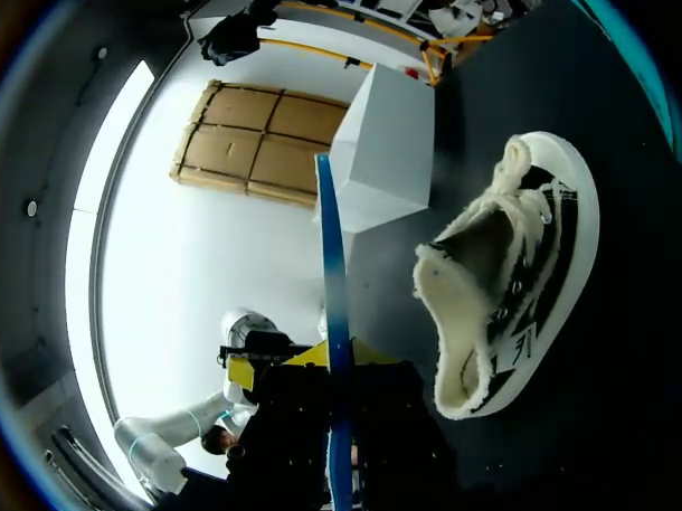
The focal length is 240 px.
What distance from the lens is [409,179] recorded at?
35.9cm

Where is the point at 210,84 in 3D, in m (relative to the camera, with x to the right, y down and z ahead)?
(-0.988, -1.292, 1.228)

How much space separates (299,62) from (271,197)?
121.9cm

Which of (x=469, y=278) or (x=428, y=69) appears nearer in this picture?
(x=469, y=278)

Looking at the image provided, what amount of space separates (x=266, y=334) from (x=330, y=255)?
245mm

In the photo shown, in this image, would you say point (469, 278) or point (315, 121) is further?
point (315, 121)

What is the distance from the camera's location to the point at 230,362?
0.629 feet

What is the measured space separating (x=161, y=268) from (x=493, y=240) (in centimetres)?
175.6

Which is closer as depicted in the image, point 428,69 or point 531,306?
point 531,306

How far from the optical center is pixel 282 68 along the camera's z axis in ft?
4.623

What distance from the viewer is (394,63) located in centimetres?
156.3

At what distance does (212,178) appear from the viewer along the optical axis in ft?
4.178

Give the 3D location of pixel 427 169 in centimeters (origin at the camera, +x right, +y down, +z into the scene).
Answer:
(14.9, -14.9, 36.9)

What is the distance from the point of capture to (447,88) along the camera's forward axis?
0.342m

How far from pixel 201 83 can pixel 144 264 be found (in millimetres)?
1510

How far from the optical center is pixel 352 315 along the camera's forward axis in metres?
0.595

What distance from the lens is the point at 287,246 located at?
4.888 feet

